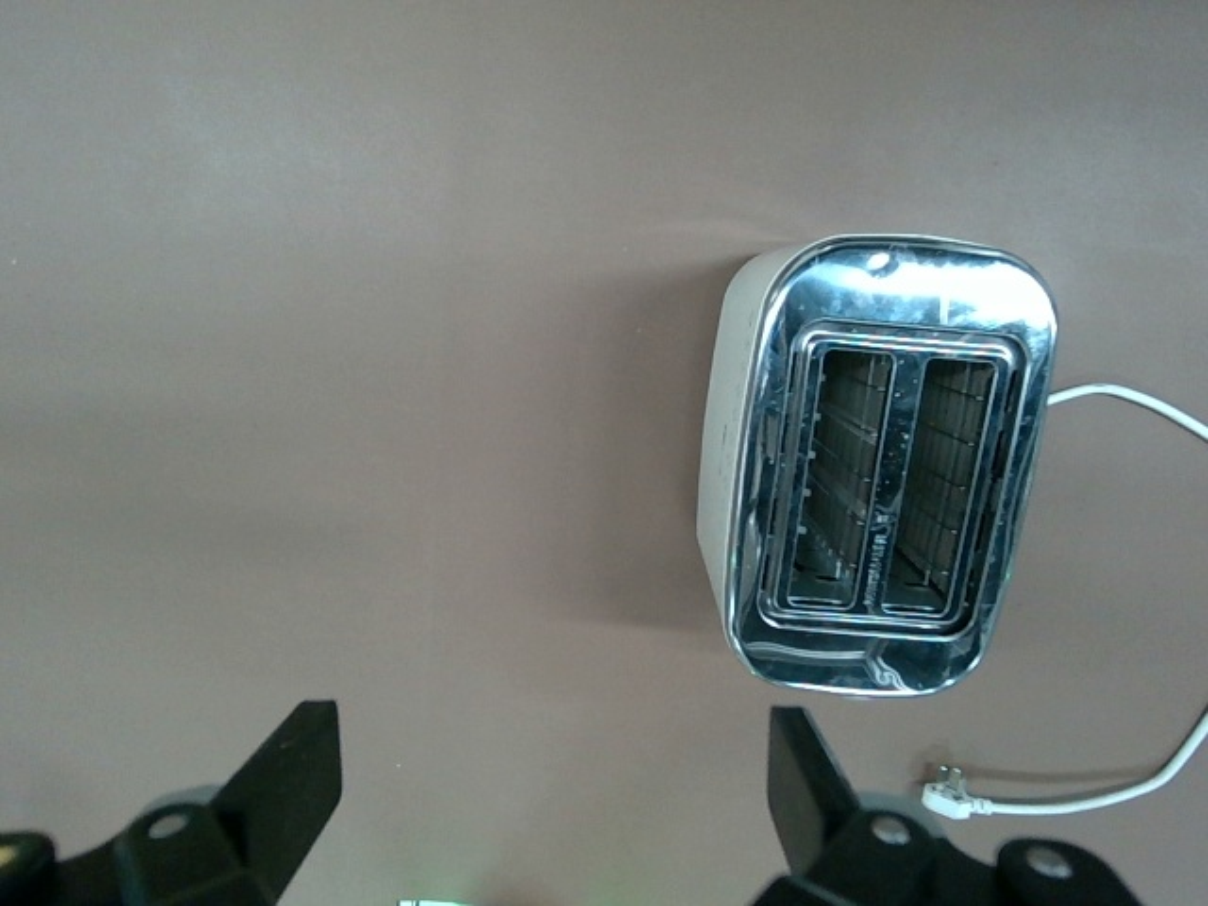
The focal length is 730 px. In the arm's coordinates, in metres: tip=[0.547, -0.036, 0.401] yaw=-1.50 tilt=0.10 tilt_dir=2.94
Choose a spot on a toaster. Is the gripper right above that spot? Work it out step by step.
Toaster: at (880, 491)
Where the gripper would land: (603, 425)
Offset right in the picture ≈ 0.149 m
Offset up in the picture ≈ -0.007 m
Picture right, in the arm's axes = (cos(yaw), sin(yaw)) = (cos(-1.50), sin(-1.50)) = (0.071, -0.997)
Picture up, in the arm's axes = (-sin(yaw), cos(yaw)) = (0.997, 0.071)
Move = offset right × picture right + offset up × picture up = 0.149 × (0.071, -0.997) + (-0.007) × (0.997, 0.071) = (0.004, -0.149) m
New position = tip + move = (0.547, -0.036) + (0.004, -0.149) = (0.551, -0.185) m
Length of the move = √(0.004² + (-0.149)²) = 0.149 m
Lined up (within 0.02 m)? 0.149 ≥ 0.02, so no
